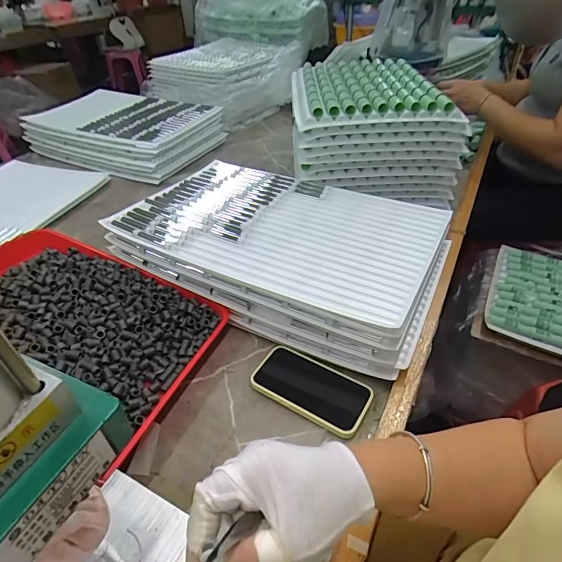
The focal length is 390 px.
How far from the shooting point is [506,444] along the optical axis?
0.327m

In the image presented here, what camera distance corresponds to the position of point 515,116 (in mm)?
1005

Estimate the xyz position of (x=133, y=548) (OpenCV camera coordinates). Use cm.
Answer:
(-13.0, 23.5, 34.0)

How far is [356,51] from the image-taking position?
123.1 cm

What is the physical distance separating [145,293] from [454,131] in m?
0.615

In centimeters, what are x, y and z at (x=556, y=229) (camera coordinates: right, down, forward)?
(76.4, -14.3, 107.4)

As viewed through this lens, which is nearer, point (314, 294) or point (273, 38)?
point (314, 294)

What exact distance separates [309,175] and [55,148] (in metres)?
0.804

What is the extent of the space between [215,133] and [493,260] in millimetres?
864

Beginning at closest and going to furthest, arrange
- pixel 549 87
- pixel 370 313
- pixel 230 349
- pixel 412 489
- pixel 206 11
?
pixel 412 489, pixel 370 313, pixel 230 349, pixel 549 87, pixel 206 11

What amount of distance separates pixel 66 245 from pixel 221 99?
0.791 metres

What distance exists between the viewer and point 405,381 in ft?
1.618

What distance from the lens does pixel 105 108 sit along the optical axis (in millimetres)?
1173

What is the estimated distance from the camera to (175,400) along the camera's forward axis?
506 millimetres

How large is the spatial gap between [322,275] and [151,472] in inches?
12.57

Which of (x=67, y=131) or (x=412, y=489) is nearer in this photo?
(x=412, y=489)

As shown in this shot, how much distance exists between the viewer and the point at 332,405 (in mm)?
593

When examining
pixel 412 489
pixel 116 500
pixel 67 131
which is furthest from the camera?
pixel 67 131

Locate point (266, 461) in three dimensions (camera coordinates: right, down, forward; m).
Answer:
(-0.009, 0.116, 0.248)

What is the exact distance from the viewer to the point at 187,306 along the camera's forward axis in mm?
580

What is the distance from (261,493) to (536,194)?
1.068 meters

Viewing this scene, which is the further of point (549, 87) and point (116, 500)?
point (549, 87)

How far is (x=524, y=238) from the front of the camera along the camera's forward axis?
109.8cm
